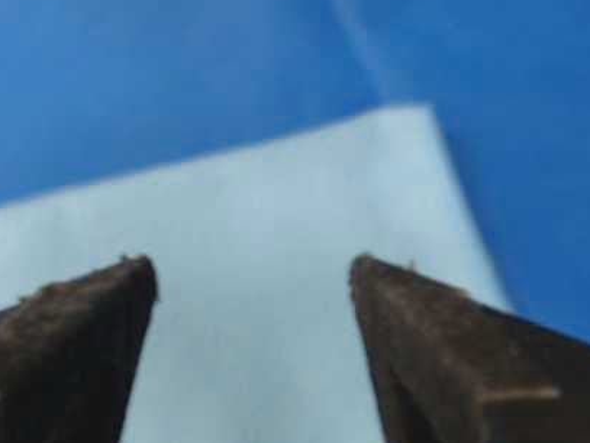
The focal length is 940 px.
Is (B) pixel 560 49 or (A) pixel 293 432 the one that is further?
(B) pixel 560 49

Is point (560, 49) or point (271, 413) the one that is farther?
point (560, 49)

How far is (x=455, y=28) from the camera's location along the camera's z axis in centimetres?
41.8

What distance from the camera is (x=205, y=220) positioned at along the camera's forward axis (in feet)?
1.19

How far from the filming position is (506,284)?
35.1 centimetres

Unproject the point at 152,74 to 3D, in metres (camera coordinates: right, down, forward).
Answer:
(-0.060, -0.062, 0.400)

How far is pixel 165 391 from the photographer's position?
12.76 inches

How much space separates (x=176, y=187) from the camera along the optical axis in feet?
1.21

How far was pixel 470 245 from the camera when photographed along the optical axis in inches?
14.12

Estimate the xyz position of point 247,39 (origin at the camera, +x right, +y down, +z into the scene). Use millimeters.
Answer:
(-21, -79, 412)

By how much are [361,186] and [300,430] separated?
0.10 meters

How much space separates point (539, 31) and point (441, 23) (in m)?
0.04

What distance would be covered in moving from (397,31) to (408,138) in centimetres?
6.0

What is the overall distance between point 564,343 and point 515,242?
264mm

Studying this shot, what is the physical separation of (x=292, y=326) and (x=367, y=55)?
0.437 ft

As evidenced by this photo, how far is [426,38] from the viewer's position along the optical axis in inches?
16.32

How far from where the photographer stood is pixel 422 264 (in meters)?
0.35

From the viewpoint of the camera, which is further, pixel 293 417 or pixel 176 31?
pixel 176 31

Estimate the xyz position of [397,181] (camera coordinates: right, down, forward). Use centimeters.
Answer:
(4.0, -1.6, 37.2)

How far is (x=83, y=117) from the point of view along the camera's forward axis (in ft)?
1.27

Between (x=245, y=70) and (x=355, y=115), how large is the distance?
2.04 inches
